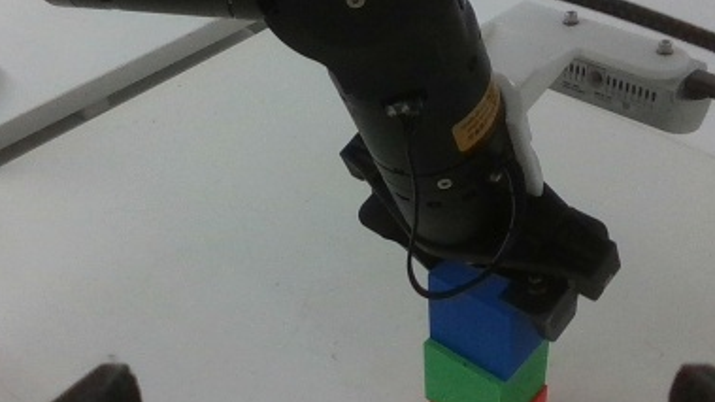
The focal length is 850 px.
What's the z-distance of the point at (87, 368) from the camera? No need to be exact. 59 centimetres.
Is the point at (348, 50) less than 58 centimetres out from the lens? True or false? True.
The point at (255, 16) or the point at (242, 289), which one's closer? The point at (255, 16).
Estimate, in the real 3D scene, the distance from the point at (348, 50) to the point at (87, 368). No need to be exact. 41 centimetres.
